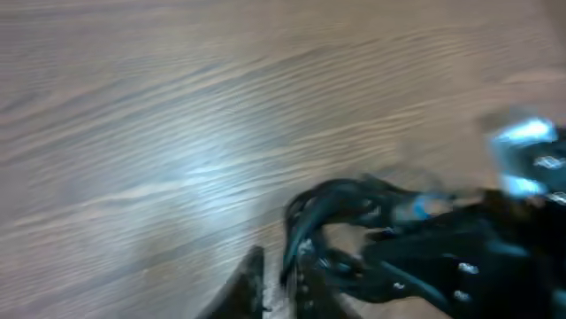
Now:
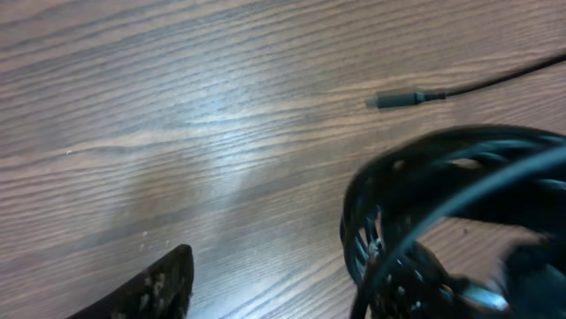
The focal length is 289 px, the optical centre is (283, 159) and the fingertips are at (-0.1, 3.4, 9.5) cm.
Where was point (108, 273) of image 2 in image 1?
[112, 308]
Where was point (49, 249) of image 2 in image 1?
[64, 290]
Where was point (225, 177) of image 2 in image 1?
[213, 217]
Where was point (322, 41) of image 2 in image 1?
[285, 103]
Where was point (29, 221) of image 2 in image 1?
[48, 265]
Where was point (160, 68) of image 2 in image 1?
[156, 134]
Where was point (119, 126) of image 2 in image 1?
[124, 182]
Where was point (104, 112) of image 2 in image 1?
[112, 171]
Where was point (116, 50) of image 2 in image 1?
[122, 124]
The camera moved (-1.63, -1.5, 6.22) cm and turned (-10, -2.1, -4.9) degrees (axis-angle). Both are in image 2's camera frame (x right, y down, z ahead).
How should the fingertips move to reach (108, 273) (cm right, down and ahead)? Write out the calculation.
Match in image 1: (112, 308)
Lens distortion: small
Corrected for the turn = (112, 308) rotated by (10, 2.1, 4.9) degrees = (127, 234)
Parallax in y = 234 - 273 = -39 px
Pixels from centre = 234 - 159 = 75 px
Depth = (focal length * move down - pixels from centre * move ahead) / parallax = (289 * (-1.5) - 75 * 6.22) / (-39) = (-433.5 - 466.5) / (-39) = -900 / (-39) = 23.1 cm
Right of the camera ~ -14.2 cm
Down from the camera ~ 9.2 cm
From the fingertips = (right, down, depth) - fingertips = (-14.2, 9.2, 23.1) - (-0.1, 3.4, 9.5) = (-14.1, 5.8, 13.6) cm
Between the fingers? no
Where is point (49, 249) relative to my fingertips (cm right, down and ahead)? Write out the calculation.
Match in image 1: (64, 290)
Lens distortion: small
Corrected for the turn = (64, 290) rotated by (10, 2.1, 4.9) degrees = (84, 214)
Parallax in x = 84 - 49 = 35 px
Pixels from centre = 84 - 283 = -199 px
Depth = (focal length * move right - pixels from centre * move ahead) / parallax = (289 * (-1.63) - (-199) * 6.22) / 35 = (-471.07 - (-1237.78)) / 35 = 766.71 / 35 = 21.9 cm
Right of the camera ~ -18.1 cm
Down from the camera ~ 6.9 cm
From the fingertips = (right, down, depth) - fingertips = (-18.1, 6.9, 21.9) - (-0.1, 3.4, 9.5) = (-18.0, 3.5, 12.4) cm
Between the fingers? no
